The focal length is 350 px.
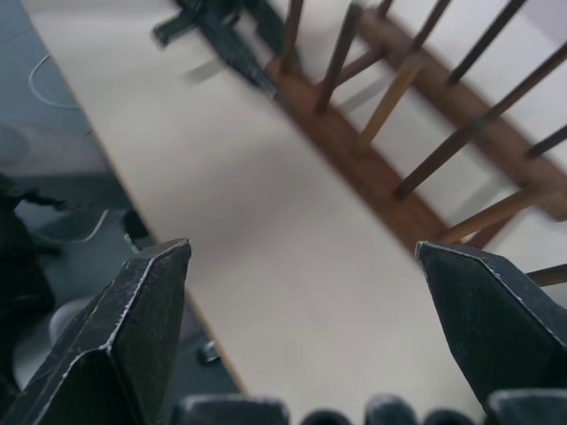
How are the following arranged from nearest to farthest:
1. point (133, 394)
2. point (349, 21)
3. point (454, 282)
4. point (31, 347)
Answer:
point (133, 394) < point (454, 282) < point (349, 21) < point (31, 347)

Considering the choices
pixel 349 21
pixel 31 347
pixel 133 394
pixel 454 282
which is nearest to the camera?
pixel 133 394

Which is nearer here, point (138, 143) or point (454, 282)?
point (454, 282)

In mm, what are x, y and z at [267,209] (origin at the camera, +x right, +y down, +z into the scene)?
(-7, -3, 243)

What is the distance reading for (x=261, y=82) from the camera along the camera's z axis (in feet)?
0.778

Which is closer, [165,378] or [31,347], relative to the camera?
[165,378]

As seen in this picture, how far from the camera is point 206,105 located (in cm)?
26.8

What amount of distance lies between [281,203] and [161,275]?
0.559 feet

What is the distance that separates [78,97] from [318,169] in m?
0.188

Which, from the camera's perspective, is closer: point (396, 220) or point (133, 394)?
point (133, 394)

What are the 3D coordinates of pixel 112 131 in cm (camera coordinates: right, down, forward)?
(-12.0, -6.0, 25.3)

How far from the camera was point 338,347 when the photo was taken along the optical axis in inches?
8.46

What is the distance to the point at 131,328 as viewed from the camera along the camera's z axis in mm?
63

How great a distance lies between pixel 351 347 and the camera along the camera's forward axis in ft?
0.706

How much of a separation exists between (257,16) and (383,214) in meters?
0.170

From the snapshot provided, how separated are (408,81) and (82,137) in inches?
15.36

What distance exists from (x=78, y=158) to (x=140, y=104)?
0.662 feet

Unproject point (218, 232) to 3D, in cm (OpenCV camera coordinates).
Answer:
(-4.0, 1.3, 23.4)

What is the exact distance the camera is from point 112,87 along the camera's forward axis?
0.266 m

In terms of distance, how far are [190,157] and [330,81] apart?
0.111m

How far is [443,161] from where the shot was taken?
22.0 centimetres

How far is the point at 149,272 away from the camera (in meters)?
0.075

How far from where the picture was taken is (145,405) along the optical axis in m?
0.066
